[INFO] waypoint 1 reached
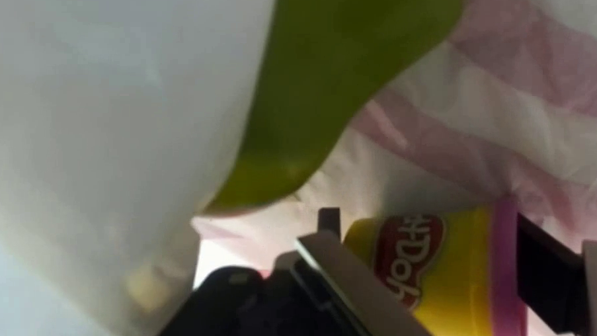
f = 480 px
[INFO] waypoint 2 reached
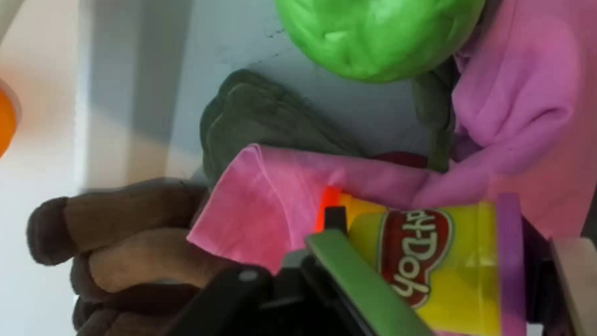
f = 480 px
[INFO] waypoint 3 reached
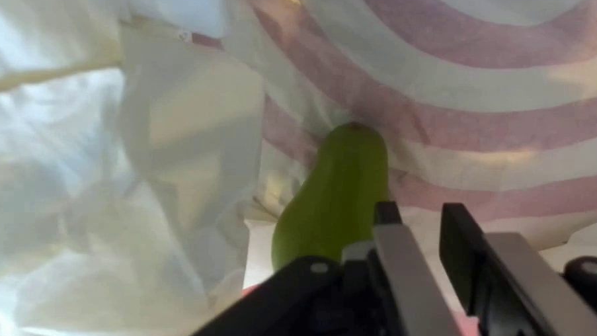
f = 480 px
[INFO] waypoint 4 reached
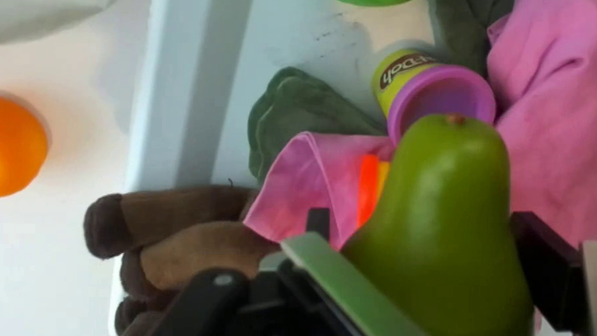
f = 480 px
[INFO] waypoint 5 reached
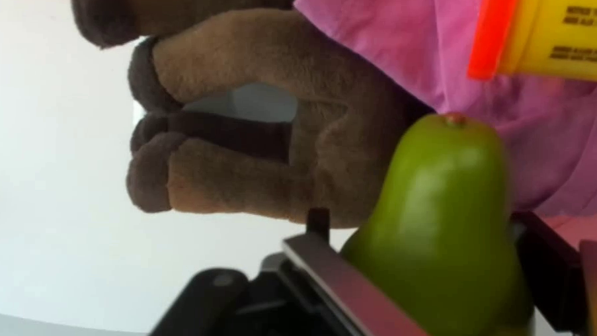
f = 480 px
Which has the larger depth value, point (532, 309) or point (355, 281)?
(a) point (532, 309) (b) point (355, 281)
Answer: a
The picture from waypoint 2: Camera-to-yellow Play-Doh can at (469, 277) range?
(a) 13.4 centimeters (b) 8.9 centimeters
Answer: a
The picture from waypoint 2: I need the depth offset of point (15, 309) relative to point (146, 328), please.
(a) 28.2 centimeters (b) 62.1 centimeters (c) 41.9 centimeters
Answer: a
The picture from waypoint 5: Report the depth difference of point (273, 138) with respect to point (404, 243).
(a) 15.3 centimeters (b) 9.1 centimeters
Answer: b
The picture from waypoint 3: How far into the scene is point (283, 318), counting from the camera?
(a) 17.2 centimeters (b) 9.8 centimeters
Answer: b
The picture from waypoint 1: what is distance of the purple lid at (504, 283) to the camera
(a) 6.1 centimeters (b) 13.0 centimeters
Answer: b
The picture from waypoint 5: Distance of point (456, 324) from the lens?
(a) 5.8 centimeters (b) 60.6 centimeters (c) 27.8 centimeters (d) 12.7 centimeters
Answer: d
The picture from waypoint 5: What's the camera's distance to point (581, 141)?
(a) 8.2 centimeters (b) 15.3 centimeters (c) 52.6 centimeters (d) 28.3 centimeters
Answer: b
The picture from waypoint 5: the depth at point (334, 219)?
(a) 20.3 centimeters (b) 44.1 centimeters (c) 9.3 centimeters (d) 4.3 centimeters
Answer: a
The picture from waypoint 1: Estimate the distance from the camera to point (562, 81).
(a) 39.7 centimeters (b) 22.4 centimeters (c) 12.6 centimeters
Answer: c
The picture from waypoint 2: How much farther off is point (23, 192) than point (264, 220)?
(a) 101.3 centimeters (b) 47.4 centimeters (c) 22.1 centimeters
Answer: c
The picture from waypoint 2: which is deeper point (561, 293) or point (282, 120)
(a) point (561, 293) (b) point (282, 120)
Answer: b
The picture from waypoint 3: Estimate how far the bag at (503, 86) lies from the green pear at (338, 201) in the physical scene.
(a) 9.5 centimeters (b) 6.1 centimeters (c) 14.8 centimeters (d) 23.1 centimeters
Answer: a
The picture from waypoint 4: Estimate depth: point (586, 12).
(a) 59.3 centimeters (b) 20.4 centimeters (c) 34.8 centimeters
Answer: b
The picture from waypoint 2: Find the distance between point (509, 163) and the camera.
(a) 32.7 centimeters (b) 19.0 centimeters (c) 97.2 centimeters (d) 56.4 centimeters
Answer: b
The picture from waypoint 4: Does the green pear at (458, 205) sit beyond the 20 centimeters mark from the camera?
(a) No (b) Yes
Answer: a
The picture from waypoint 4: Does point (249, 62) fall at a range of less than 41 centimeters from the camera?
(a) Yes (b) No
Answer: a
